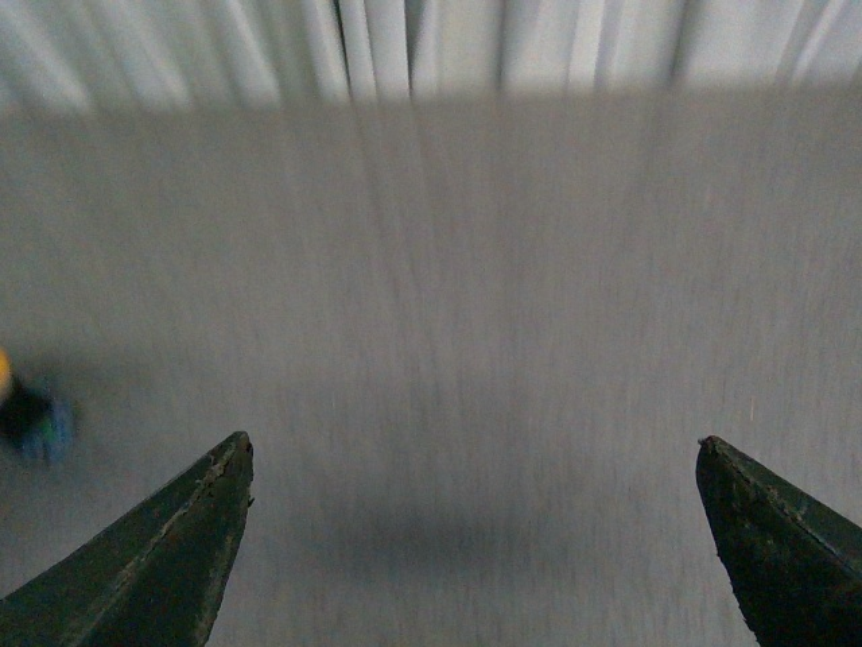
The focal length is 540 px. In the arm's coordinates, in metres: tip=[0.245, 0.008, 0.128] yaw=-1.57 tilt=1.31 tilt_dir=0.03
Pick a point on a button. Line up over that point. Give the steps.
Button: pixel (23, 411)
Going straight down, the gripper lands: below the picture
Offset right in the picture ≈ -0.285 m
Offset up in the picture ≈ 0.145 m
Picture right, in the arm's axes = (cos(yaw), sin(yaw)) = (cos(-1.57), sin(-1.57)) = (0.001, -1.000)
Picture up, in the arm's axes = (-sin(yaw), cos(yaw)) = (1.000, 0.001)
Move = offset right · picture right + offset up · picture up = -0.285 · (0.001, -1.000) + 0.145 · (1.000, 0.001) = (0.145, 0.285) m
Target = tip + move = (0.245, 0.008) + (0.145, 0.285) = (0.390, 0.293) m
Distance to move = √(0.145² + 0.285²) = 0.320 m
Lined up already (within 0.02 m)? 0.320 ≥ 0.02, so no
